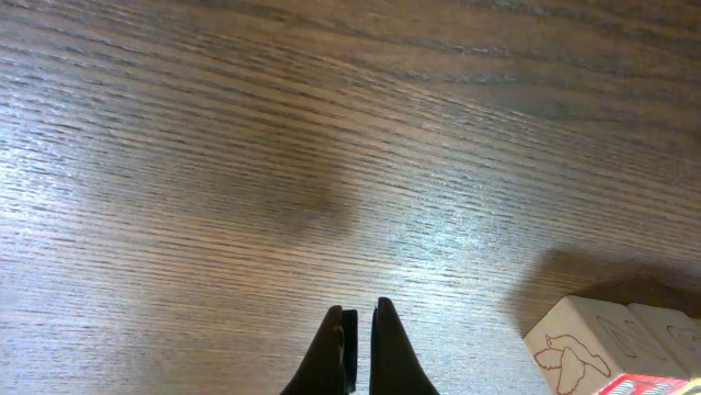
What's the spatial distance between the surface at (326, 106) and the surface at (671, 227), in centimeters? 12.2cm
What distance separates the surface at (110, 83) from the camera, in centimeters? 7.6cm
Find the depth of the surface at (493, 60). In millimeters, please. 81mm
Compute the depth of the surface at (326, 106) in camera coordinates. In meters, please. 0.083m
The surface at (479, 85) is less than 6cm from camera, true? nope
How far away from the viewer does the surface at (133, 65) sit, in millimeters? 74mm
